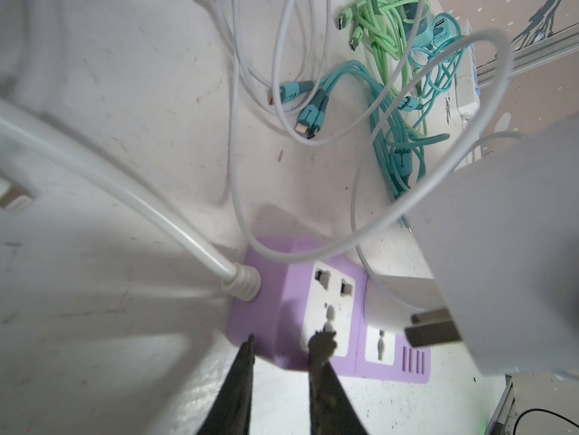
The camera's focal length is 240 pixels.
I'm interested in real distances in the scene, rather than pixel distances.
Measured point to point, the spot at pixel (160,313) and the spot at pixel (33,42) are 8.9 cm apart.
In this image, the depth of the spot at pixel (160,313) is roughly 8.9 cm.
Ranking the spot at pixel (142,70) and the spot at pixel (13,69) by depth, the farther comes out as the spot at pixel (142,70).
